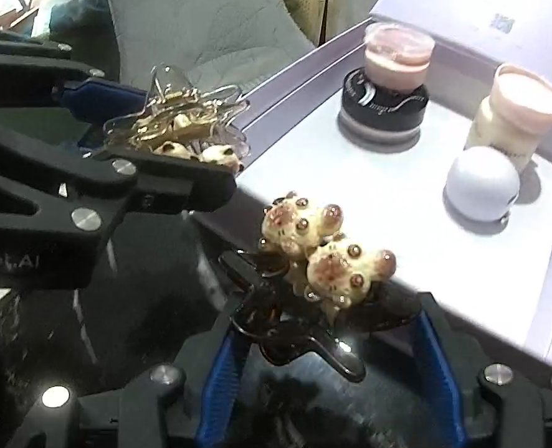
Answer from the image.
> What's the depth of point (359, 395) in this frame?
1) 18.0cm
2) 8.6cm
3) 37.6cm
1) 18.0cm
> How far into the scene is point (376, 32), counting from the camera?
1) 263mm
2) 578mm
1) 263mm
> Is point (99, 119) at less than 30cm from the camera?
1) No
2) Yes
2) Yes
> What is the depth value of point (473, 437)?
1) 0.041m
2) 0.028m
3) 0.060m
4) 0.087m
3) 0.060m
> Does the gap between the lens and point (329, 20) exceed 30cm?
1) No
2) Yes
2) Yes
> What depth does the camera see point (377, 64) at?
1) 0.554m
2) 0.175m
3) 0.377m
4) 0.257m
4) 0.257m
